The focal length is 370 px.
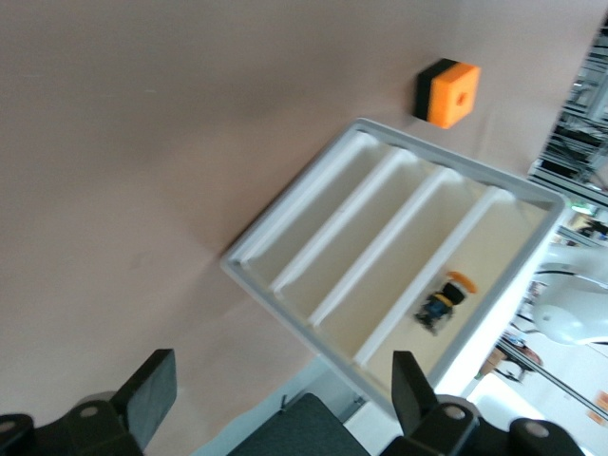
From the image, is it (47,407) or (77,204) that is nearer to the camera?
(77,204)

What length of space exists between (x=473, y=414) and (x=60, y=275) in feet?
1.256

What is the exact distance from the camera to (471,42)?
63.6 cm

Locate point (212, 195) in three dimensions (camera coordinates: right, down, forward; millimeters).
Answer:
(-111, -43, 431)

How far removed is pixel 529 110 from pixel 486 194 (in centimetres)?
78.1

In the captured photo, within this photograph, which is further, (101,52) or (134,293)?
(134,293)

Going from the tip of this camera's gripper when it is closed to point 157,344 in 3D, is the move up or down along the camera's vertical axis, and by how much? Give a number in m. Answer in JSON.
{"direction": "down", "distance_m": 0.089}

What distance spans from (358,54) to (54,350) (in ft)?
1.636

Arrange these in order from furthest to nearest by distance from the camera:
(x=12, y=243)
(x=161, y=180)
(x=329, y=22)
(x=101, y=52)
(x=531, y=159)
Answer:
(x=531, y=159) > (x=329, y=22) > (x=161, y=180) > (x=12, y=243) > (x=101, y=52)

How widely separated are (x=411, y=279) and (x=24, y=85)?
385mm

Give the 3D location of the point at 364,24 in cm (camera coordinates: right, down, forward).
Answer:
(7.1, -25.8, 45.4)

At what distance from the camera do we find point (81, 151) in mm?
313

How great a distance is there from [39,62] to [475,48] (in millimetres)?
663

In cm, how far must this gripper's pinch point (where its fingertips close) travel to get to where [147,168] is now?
27.6

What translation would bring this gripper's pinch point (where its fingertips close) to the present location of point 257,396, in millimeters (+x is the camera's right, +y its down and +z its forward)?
(-94, 286, 613)

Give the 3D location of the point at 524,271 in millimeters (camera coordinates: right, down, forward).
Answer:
(221, 40, 371)

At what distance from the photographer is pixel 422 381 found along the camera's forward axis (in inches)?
4.85

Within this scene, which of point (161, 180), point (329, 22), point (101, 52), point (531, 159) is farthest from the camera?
point (531, 159)

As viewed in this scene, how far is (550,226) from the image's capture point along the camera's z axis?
1.209ft

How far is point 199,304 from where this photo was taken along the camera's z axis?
0.511 meters

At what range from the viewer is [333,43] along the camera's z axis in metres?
0.437

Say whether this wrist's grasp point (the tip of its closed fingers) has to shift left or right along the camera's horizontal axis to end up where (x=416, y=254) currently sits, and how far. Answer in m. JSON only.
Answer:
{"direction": "right", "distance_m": 0.136}

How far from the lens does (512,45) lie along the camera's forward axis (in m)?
0.743

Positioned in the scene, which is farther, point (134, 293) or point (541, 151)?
point (541, 151)

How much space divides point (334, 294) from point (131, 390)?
1.022ft

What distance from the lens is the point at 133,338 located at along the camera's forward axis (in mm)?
460

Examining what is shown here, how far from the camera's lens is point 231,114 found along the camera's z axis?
0.394m
